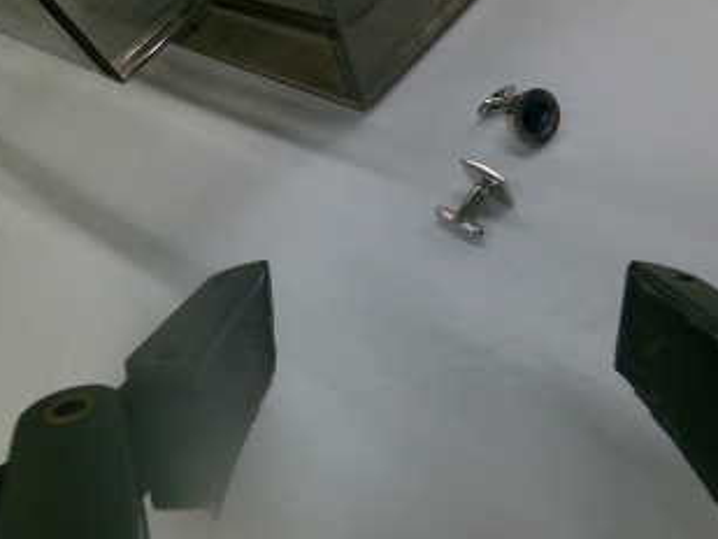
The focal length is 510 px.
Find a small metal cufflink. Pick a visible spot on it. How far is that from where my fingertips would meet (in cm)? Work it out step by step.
Where the fingertips would meet: at (441, 289), depth ≈ 11.2 cm
Small metal cufflink: at (530, 108), depth ≈ 16.2 cm
Forward = object depth - fingertip depth = 16.2 - 11.2 = 5.0 cm
Right of the fingertips ≈ 3.3 cm
Down from the fingertips ≈ -5.5 cm
Straight-line distance = √(forward² + right² + down²) = √(5.0² + 3.3² + (-5.5)²) = 8.1 cm
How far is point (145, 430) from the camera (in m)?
0.065
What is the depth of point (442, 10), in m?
0.206
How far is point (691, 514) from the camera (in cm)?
10.6
